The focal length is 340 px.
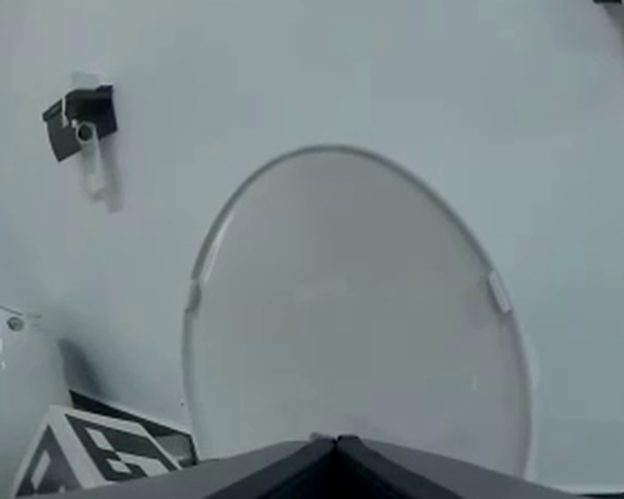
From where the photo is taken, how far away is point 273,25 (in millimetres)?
525

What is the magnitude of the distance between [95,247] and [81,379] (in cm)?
74.2

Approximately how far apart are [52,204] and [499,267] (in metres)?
1.23

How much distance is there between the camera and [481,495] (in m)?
0.06

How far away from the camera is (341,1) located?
0.47 meters

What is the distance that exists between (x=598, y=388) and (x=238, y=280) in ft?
2.06

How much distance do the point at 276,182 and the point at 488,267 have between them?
186 mm

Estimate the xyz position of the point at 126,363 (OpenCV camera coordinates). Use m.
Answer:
(-0.624, 0.370, 1.022)

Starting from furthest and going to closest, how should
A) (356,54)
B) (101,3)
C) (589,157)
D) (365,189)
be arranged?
(101,3)
(356,54)
(589,157)
(365,189)

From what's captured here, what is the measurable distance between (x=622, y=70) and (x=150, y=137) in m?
0.86

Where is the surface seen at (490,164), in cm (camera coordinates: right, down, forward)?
(25.9, -12.8, 45.1)

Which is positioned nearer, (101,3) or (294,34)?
(294,34)

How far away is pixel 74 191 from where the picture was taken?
2.884 ft

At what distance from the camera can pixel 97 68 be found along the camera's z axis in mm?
722

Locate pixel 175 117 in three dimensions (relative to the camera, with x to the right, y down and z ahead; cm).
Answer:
(-28.2, -27.4, 66.0)

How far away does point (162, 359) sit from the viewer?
0.92m

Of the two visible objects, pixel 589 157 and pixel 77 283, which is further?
pixel 77 283

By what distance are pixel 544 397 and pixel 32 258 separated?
165.9 cm

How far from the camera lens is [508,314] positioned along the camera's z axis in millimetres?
213

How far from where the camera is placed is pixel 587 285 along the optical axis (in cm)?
42.9

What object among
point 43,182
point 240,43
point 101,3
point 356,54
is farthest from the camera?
point 43,182

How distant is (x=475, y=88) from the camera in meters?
0.43
